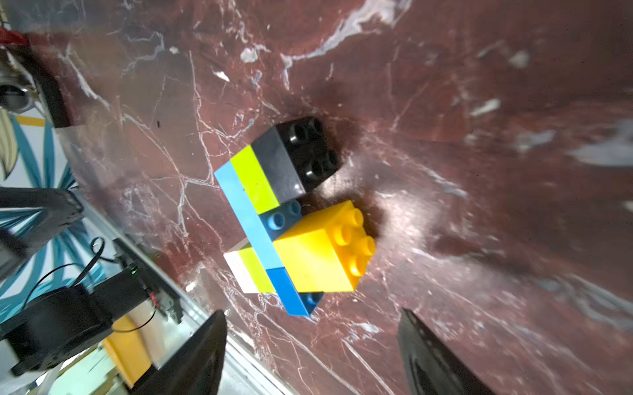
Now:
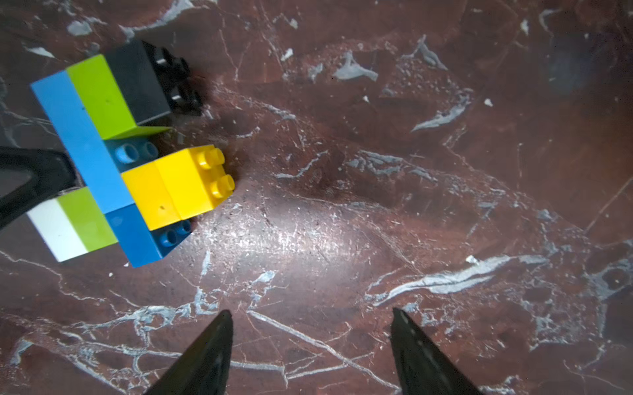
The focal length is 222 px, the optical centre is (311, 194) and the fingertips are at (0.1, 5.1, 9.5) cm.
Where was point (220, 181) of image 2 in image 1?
[359, 252]
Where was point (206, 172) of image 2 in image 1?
[344, 247]
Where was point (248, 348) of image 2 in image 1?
[337, 364]
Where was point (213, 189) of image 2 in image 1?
[351, 266]
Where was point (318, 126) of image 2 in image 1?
[502, 217]
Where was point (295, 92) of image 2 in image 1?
[478, 164]
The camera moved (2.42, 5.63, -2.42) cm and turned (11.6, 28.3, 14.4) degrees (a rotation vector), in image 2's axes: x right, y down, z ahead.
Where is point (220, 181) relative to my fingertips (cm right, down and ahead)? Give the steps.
Match in image 1: (359, 252)
Lens distortion: small
Without the rotation = (359, 252) rotated by (-11.6, -28.3, -14.4) degrees = (268, 303)
Shift in y = 303 − 181 = 122 px
Pixels from centre = 303 − 194 = 109 px
Depth = (focal length × move down − pixels from centre × move ahead) / shift = (222 × 5.63 − 109 × (-2.42)) / 122 = (1249.86 − (-263.78)) / 122 = 1513.64 / 122 = 12.4 cm
Right of the camera = (x − centre x) × depth / focal length = (220 − 311) × 12.4 / 222 = -5.1 cm
Down from the camera = (y − centre y) × depth / focal length = (181 − 194) × 12.4 / 222 = -0.7 cm
Offset = (right, down, depth) − fingertips = (-5.1, -0.7, 12.4) − (0.1, 5.1, 9.5) = (-5.2, -5.8, 2.9) cm
Between the fingers? no
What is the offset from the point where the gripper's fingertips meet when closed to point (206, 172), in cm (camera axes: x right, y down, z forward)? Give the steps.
Match in image 1: (344, 247)
Lens distortion: small
Without the rotation = (344, 247) rotated by (-11.6, -28.3, -14.4) degrees = (250, 305)
Shift in y = 305 − 172 = 133 px
Pixels from centre = 305 − 194 = 111 px
Depth = (focal length × move down − pixels from centre × move ahead) / shift = (222 × 5.63 − 111 × (-2.42)) / 133 = (1249.86 − (-268.62)) / 133 = 1518.48 / 133 = 11.4 cm
Right of the camera = (x − centre x) × depth / focal length = (206 − 311) × 11.4 / 222 = -5.4 cm
Down from the camera = (y − centre y) × depth / focal length = (172 − 194) × 11.4 / 222 = -1.1 cm
Offset = (right, down, depth) − fingertips = (-5.4, -1.1, 11.4) − (0.1, 5.1, 9.5) = (-5.5, -6.2, 1.9) cm
Between the fingers? no
